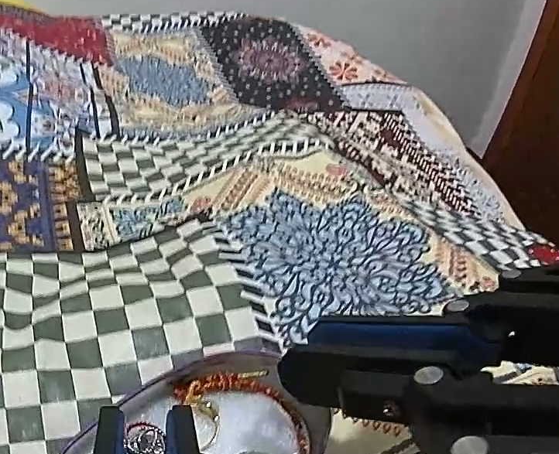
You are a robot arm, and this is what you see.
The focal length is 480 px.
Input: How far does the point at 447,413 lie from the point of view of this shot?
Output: 90 mm.
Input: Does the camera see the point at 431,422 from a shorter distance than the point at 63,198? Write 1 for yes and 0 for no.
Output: 1
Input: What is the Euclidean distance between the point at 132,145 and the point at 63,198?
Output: 112 mm.
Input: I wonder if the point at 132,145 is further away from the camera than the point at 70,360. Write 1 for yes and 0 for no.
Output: 1
